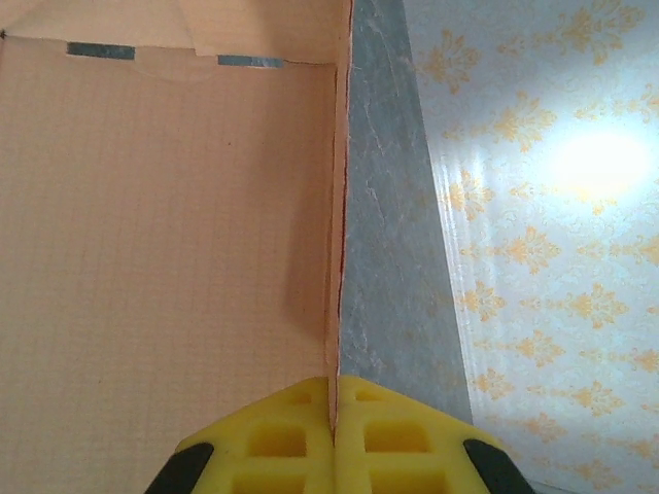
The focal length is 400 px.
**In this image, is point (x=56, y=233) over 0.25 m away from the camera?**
No.

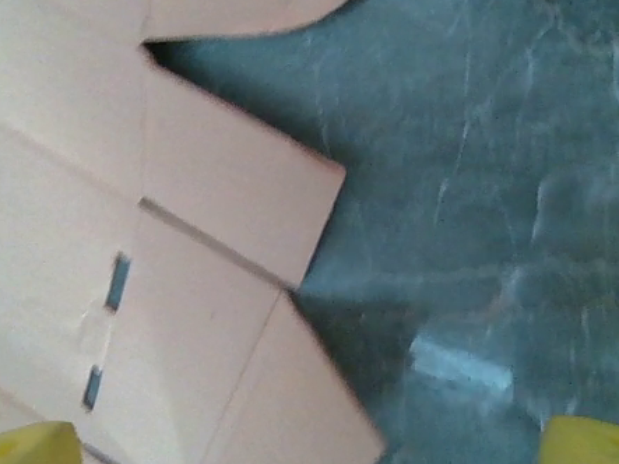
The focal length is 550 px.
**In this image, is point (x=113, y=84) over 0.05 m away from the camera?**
Yes.

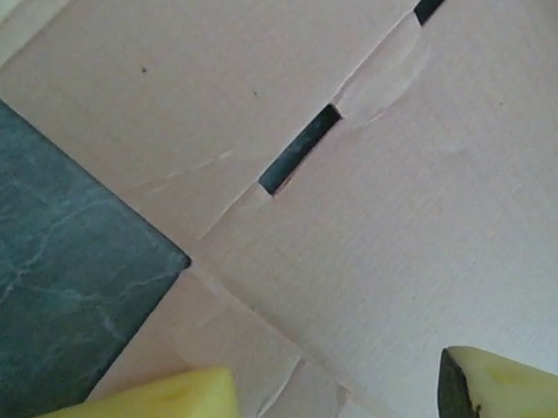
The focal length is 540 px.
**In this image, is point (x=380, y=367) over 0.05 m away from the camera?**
Yes.

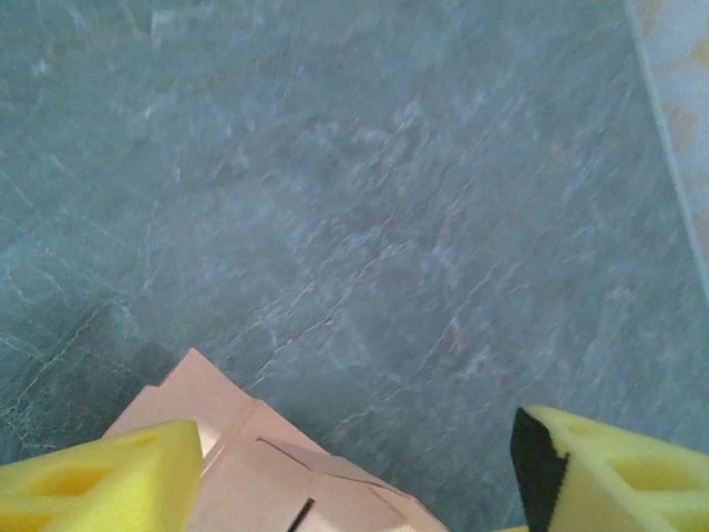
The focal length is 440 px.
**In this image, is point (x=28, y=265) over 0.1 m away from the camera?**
Yes.

